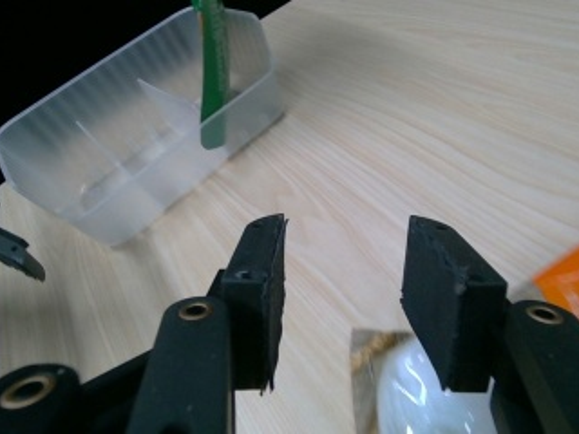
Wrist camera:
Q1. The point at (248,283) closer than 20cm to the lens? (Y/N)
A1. Y

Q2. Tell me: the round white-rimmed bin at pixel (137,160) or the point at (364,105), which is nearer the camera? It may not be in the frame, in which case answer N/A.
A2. N/A

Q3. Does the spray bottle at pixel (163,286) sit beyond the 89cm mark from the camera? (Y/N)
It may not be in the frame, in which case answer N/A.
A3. N/A

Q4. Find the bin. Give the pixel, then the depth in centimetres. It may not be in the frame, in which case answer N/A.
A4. (105,154), 42.6cm

